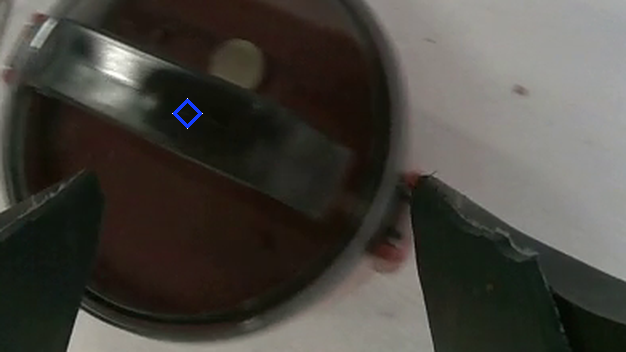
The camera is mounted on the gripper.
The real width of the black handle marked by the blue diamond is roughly 0.9 inches.
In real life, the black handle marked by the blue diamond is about 4.3 inches long.
